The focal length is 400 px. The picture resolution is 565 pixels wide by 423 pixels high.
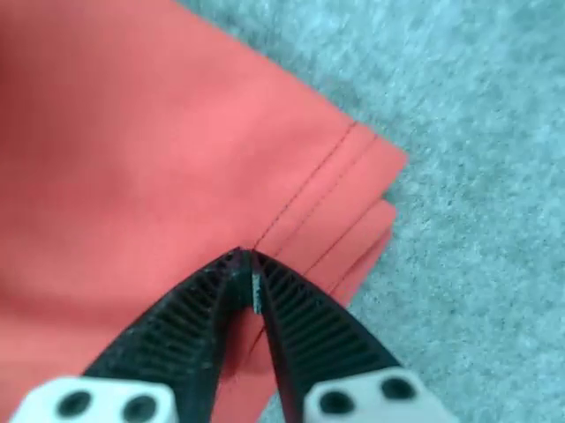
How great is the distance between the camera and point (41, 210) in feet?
0.40

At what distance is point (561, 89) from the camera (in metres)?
0.15

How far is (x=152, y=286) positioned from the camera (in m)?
0.13

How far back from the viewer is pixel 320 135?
0.419 ft

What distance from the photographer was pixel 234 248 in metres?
0.13

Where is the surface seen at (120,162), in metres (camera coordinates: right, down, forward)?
(-0.048, -0.013, 0.122)

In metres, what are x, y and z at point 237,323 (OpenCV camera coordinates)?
(-0.013, 0.040, 0.137)

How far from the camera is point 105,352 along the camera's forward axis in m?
0.09

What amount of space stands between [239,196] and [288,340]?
5.2 cm

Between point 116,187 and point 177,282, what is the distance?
36 millimetres

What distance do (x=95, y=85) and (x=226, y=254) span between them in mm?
62

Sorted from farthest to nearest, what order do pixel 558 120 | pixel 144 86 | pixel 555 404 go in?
1. pixel 555 404
2. pixel 558 120
3. pixel 144 86

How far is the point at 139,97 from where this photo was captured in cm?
11.9

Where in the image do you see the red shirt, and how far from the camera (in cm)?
(132, 150), 12.2 cm

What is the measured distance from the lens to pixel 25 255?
4.92 inches

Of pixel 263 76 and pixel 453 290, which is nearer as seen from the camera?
pixel 263 76

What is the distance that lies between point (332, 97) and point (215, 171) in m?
0.05

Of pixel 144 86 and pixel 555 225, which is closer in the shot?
pixel 144 86
